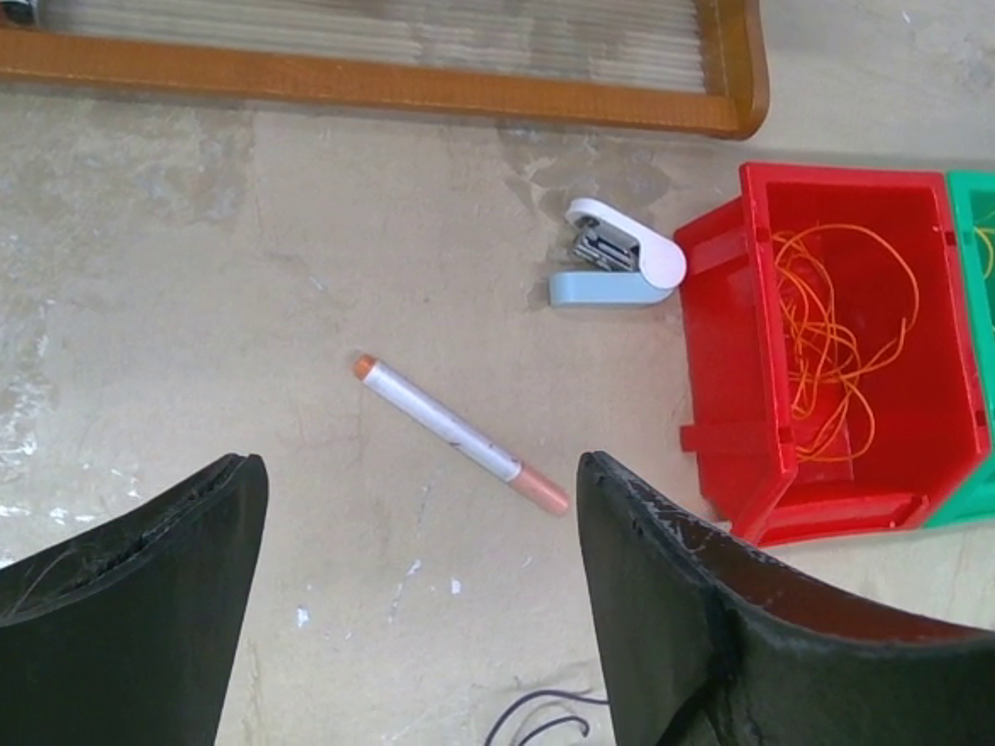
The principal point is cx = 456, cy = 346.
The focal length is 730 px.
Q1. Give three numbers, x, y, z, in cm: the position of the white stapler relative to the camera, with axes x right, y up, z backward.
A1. [9.2, 4.4, -37.1]

